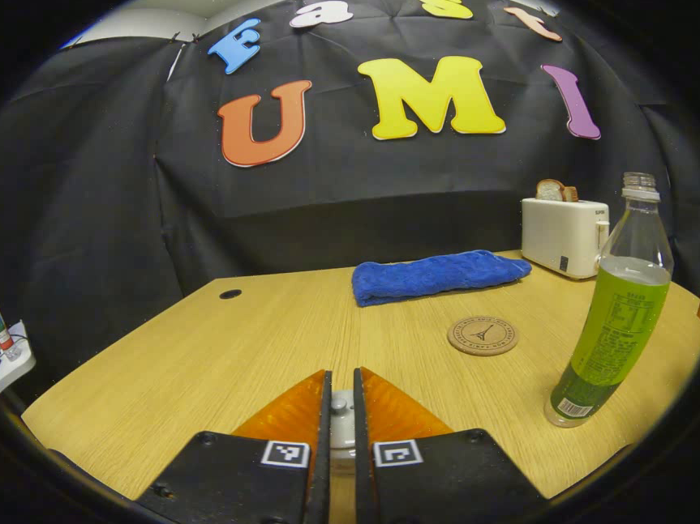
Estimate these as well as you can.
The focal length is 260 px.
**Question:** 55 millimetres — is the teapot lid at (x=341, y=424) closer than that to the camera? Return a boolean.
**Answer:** False

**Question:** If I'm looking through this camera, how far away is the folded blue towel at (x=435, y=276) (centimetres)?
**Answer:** Approx. 44.5 centimetres

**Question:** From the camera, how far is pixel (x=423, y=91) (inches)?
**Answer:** Approx. 19.9 inches

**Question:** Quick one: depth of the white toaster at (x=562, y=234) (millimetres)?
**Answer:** Approx. 370 millimetres

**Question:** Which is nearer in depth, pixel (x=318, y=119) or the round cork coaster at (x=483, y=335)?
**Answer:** The round cork coaster at (x=483, y=335)

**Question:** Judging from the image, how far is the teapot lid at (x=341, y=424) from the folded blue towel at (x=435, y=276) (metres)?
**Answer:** Approx. 0.387 metres

